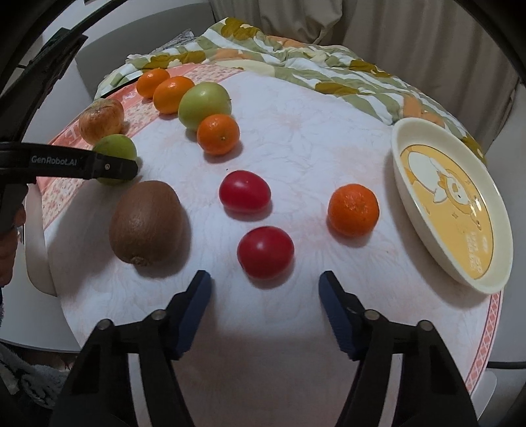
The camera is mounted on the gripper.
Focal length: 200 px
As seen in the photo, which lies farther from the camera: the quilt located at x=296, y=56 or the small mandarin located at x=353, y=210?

the quilt

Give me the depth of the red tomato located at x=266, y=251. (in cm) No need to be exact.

10 centimeters

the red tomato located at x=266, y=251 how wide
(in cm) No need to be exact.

3 centimeters

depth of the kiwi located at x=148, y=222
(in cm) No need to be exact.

10 centimeters

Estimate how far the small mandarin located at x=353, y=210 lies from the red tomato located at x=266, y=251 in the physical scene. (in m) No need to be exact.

0.05 meters

